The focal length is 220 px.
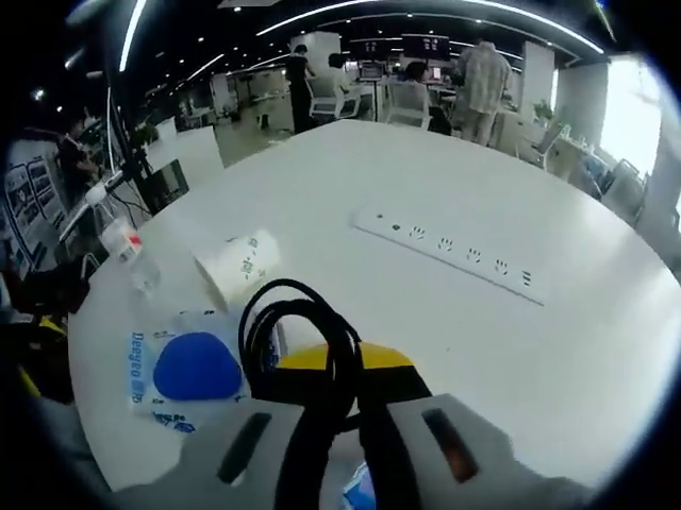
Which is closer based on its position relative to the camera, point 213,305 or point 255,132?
point 213,305

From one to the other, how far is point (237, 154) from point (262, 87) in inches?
93.34

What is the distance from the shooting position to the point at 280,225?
32.2 centimetres

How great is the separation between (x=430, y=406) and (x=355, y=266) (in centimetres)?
20.1

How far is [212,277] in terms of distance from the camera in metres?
0.180

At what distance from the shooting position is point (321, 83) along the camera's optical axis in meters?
2.180

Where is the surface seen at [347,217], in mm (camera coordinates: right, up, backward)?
(5, 49, -327)

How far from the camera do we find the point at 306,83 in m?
2.271

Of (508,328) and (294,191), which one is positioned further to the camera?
(294,191)

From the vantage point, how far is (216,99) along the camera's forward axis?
379.6cm

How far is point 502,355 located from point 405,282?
0.133 m

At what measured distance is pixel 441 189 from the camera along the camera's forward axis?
37.6cm

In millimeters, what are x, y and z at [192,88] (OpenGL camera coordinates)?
(-3514, 3758, -3251)

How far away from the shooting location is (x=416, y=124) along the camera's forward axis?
1892 millimetres

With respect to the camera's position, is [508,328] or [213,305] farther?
[213,305]

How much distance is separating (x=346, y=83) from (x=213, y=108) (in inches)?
150.09

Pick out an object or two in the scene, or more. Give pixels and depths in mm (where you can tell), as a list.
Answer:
- cup (236, 266): 200 mm
- coiled black cable (303, 329)
- wipes pack (192, 367): 157 mm
- white power strip (452, 253): 260 mm
- bottle (126, 247)
- white table (458, 181): 402 mm

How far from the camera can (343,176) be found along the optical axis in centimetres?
42.6
